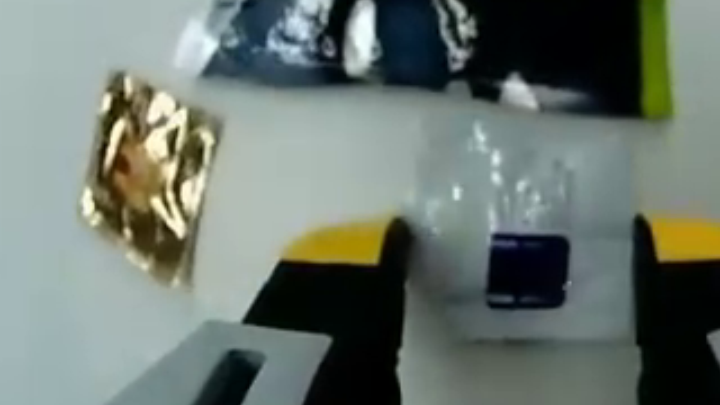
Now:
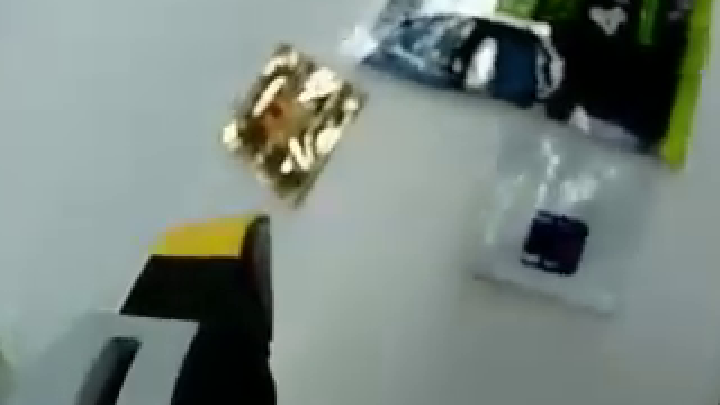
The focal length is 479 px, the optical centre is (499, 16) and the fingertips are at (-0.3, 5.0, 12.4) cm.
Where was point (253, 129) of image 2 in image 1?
[108, 194]
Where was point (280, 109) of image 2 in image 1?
[127, 161]
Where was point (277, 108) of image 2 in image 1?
[124, 161]
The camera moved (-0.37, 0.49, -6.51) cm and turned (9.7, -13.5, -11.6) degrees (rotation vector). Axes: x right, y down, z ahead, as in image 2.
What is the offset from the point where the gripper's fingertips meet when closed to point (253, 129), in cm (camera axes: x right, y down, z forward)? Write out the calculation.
Same point in image 1: (108, 194)
Lens distortion: too large to triangulate
Depth by eye ≈ 21.2 cm
Right of the camera ≈ -12.3 cm
Down from the camera ≈ 5.7 cm
Offset = (right, down, depth) − fingertips = (-12.3, 5.7, 21.2) − (-0.3, 5.0, 12.4) = (-12.0, 0.7, 8.8) cm
Would the fingertips close on that exact spot? no
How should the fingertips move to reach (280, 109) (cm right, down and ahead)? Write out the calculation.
Same point in image 1: (127, 161)
Lens distortion: large, but it mostly cancels out here
Without the rotation = (127, 161) rotated by (-9.7, 13.5, 11.6) degrees = (243, 164)
Disparity in y = 164 − 109 = 55 px
Pixels from centre = 164 − 16 = 148 px
Depth = (focal length × move down − pixels from centre × move ahead) ÷ disparity = (479 × 0.49 − 148 × (-6.51)) ÷ 55 = (234.71 − (-963.48)) ÷ 55 = 1198.19 ÷ 55 = 21.8 cm
Right of the camera ≈ -10.9 cm
Down from the camera ≈ 4.6 cm
Offset = (right, down, depth) − fingertips = (-10.9, 4.6, 21.8) − (-0.3, 5.0, 12.4) = (-10.6, -0.4, 9.4) cm
Would the fingertips close on that exact spot? no
